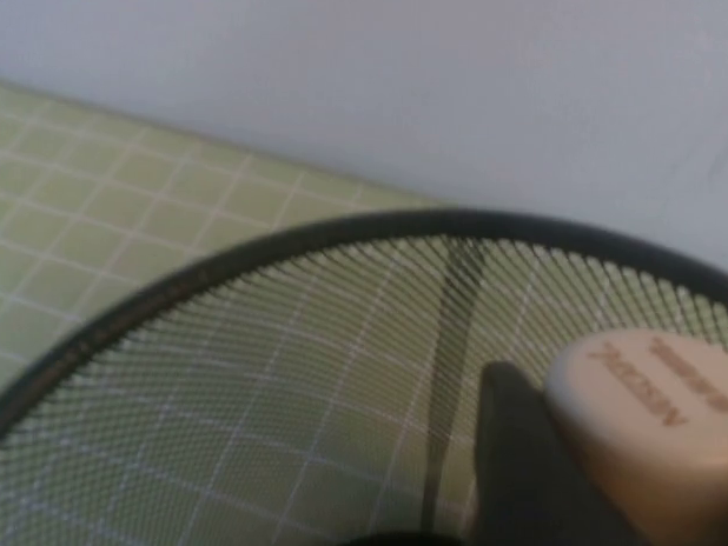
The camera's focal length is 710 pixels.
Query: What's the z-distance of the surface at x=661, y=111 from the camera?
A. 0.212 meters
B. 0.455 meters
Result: B
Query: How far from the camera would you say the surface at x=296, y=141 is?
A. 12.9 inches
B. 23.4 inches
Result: B
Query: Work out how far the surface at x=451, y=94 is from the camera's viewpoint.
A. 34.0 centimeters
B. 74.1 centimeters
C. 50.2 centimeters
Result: C
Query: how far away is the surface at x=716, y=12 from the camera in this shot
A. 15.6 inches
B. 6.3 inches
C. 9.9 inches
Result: A
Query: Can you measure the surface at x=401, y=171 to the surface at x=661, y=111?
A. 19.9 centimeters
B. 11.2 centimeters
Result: A
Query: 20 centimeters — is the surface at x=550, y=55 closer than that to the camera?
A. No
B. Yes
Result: A
